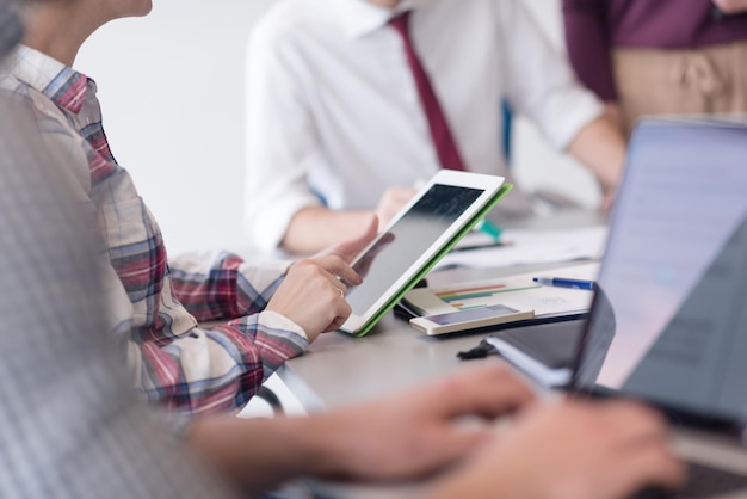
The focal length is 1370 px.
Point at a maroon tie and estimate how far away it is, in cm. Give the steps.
Position in the image: (428, 100)
Edges: (397, 16), (455, 168)
Size in pixels = √((455 - 397)² + (168 - 16)²) = 163 px
Actual size ≈ 25.3 cm
Distance from the camera = focal length · actual size / size in pixels = 1370 · 25.3 / 163 = 212.6 cm
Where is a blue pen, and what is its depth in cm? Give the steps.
Position in the image: (566, 283)
Edges: (532, 278), (594, 285)
Size in pixels = √((594 - 532)² + (285 - 278)²) = 62 px
Actual size ≈ 6.6 cm
Distance from the camera = focal length · actual size / size in pixels = 1370 · 6.6 / 62 = 145.8 cm
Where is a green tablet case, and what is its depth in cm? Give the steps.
Position in the image: (431, 263)
Edges: (356, 337), (511, 184)
Size in pixels = √((511 - 356)² + (337 - 184)²) = 218 px
Actual size ≈ 21.7 cm
Distance from the camera = focal length · actual size / size in pixels = 1370 · 21.7 / 218 = 136.4 cm
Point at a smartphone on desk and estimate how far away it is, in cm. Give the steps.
Position in the image: (469, 319)
Edges: (412, 326), (533, 310)
Size in pixels = √((533 - 412)² + (326 - 310)²) = 122 px
Actual size ≈ 12.0 cm
Distance from the camera = focal length · actual size / size in pixels = 1370 · 12.0 / 122 = 134.8 cm
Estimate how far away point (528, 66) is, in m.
2.251
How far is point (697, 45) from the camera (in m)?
2.193
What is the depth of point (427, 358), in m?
1.281
